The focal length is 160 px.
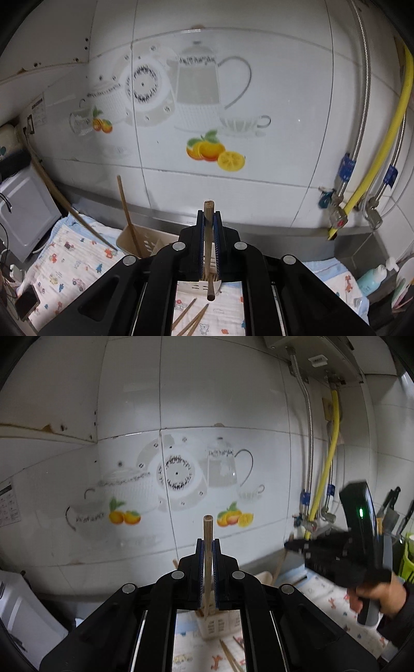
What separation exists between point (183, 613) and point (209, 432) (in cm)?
46.3

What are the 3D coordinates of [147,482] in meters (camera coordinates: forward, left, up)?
(0.280, 0.115, 0.038)

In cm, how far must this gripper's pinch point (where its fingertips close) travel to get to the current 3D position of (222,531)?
24.3

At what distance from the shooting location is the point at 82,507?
0.242 meters

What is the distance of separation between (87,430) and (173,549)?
29.1 centimetres

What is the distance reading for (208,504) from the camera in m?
0.338

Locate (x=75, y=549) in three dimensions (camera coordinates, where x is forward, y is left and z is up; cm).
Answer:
(25.3, 29.8, -10.5)

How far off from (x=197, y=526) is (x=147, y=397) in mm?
284

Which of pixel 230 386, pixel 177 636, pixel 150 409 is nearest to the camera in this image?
pixel 150 409

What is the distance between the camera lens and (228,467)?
330mm

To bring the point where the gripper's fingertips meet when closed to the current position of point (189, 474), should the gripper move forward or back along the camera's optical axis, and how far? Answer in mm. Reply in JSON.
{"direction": "forward", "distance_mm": 175}

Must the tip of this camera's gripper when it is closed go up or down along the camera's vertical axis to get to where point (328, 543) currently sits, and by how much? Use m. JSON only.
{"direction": "down", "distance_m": 0.026}

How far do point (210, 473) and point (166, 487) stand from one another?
92 millimetres

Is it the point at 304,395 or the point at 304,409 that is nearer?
the point at 304,395

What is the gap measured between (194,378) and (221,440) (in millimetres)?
148

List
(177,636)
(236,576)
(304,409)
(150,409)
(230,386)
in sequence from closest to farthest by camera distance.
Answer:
(236,576) < (150,409) < (230,386) < (177,636) < (304,409)

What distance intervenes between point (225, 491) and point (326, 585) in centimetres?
48.5

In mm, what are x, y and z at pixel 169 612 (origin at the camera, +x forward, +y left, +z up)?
(53, 16, -45)

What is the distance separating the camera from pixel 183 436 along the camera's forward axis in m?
0.279

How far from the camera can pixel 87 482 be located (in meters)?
0.236

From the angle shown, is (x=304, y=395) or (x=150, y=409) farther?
(x=304, y=395)

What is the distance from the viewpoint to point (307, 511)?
421mm

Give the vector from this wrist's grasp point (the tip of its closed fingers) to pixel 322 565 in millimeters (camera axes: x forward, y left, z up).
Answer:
(6, -129, -35)

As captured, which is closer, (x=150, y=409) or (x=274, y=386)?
(x=150, y=409)

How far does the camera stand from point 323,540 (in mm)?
192

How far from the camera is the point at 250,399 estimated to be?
30.1cm

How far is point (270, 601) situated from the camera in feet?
0.209
